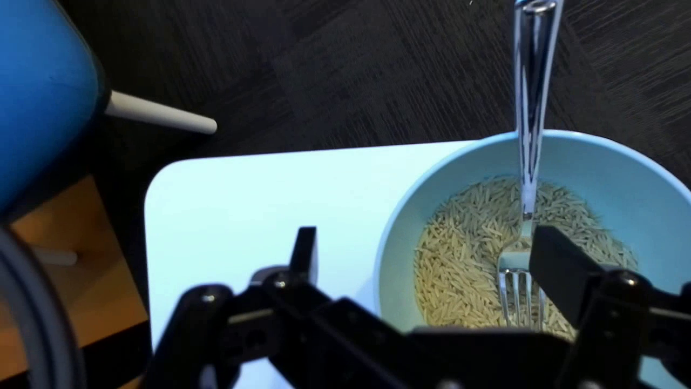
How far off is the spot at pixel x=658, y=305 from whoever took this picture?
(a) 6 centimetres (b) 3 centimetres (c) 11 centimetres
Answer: (c)
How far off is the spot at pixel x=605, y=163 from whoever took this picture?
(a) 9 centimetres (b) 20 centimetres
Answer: (b)
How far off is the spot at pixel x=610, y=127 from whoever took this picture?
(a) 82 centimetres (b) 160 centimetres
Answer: (a)
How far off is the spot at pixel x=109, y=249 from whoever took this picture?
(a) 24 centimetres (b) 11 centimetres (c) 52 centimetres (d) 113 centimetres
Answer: (d)
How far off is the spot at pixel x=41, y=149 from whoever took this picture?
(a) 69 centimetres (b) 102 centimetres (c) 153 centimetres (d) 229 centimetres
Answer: (a)
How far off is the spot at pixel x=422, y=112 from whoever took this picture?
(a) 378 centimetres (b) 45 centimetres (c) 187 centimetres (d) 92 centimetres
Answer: (d)
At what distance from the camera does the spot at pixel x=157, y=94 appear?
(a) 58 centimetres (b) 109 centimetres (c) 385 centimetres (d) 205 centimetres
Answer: (b)
